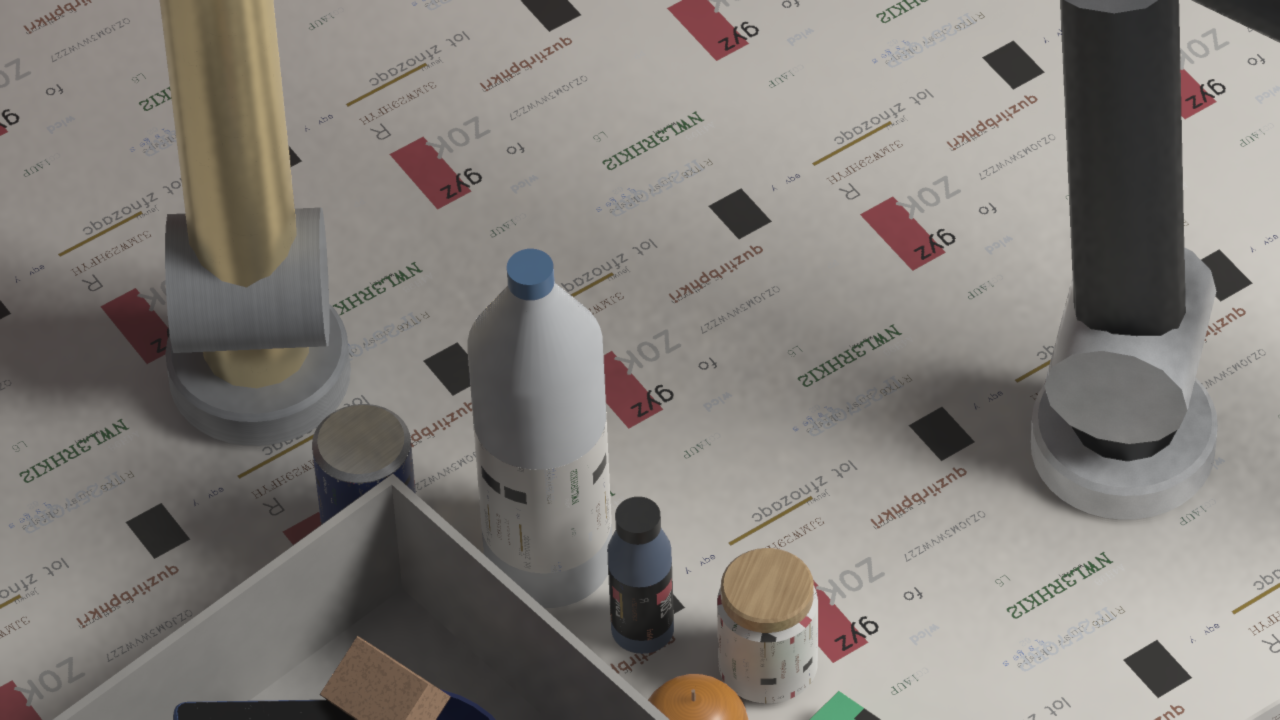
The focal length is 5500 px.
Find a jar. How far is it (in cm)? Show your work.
Location: (767, 626)
Opposite edges: (767, 548), (767, 702)
Size in pixels = 702 - 548 = 154 px
Physical size ≈ 10.7 cm
Depth = focal length × physical size / size in pixels = 5500 × 10.7 / 154 = 382.1 cm
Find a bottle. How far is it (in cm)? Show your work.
Location: (640, 578)
Opposite edges: (608, 576), (671, 573)
Size in pixels = √((671 - 608)² + (576 - 573)²) = 63 px
Physical size ≈ 4.2 cm
Depth = focal length × physical size / size in pixels = 5500 × 4.2 / 63 = 366.7 cm
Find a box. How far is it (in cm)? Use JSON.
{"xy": [381, 687], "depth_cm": 354.1}
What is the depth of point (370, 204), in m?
3.946
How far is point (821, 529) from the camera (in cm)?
375.6
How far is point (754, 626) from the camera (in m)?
3.598
